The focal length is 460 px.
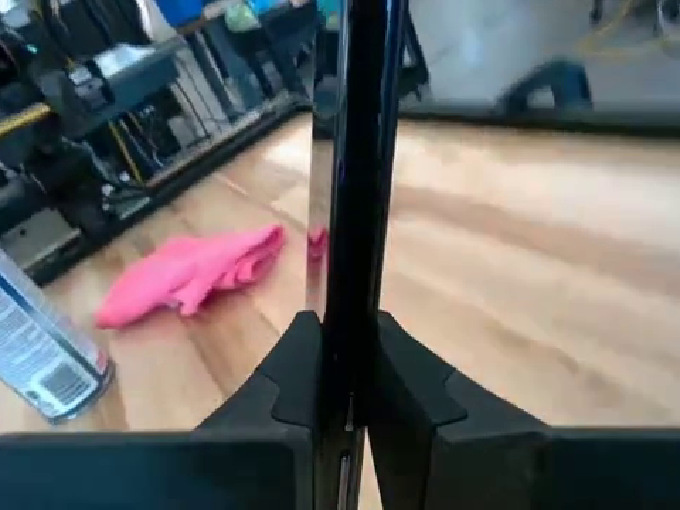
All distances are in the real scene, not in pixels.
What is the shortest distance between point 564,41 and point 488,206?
8.886ft

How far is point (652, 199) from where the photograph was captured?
295 mm

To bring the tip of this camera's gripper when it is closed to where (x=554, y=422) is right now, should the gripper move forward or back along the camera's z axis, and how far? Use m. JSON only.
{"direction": "forward", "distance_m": 0.103}

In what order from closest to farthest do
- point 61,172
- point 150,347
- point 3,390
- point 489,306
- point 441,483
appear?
point 441,483
point 489,306
point 150,347
point 3,390
point 61,172

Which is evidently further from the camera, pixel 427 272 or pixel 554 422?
pixel 427 272

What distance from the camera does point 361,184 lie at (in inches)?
3.21

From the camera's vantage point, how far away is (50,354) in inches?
13.12

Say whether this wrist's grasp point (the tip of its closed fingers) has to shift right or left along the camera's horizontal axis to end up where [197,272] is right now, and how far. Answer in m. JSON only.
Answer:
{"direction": "left", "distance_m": 0.129}

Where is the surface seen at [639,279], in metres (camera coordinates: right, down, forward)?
(0.157, 0.013, 0.253)

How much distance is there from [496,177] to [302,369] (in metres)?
0.346

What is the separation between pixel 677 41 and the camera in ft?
6.829

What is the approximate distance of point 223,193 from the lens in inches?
24.63

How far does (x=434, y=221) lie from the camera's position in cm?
37.0

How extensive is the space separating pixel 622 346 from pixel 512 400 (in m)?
0.058

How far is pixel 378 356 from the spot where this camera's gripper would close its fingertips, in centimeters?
2.8

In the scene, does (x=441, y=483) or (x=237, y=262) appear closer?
(x=441, y=483)

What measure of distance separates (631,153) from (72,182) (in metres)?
0.635

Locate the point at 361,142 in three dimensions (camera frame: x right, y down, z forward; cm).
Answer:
(0.4, -1.9, 7.9)

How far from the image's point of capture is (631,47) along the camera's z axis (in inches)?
87.18

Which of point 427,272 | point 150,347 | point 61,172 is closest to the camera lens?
point 427,272

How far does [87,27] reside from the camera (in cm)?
127.4

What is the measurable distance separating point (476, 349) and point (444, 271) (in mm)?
73

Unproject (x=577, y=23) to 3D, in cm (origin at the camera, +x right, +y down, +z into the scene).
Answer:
(132.8, -130.6, 268.3)

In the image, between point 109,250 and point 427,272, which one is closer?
point 427,272

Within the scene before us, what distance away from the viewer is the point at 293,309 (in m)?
0.353

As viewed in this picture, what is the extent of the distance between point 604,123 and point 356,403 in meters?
0.354

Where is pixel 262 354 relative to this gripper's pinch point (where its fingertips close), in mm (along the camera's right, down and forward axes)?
(-57, 53, 216)
